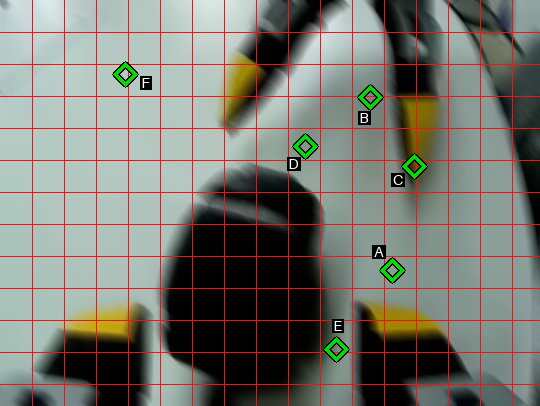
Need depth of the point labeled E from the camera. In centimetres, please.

approximately 16 centimeters

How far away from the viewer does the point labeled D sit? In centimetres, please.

approximately 25 centimeters

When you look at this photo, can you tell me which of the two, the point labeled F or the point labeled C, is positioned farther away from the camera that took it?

the point labeled F

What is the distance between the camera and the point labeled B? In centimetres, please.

approximately 29 centimeters

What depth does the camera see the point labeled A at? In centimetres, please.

approximately 19 centimeters

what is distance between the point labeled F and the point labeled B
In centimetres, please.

approximately 26 centimeters

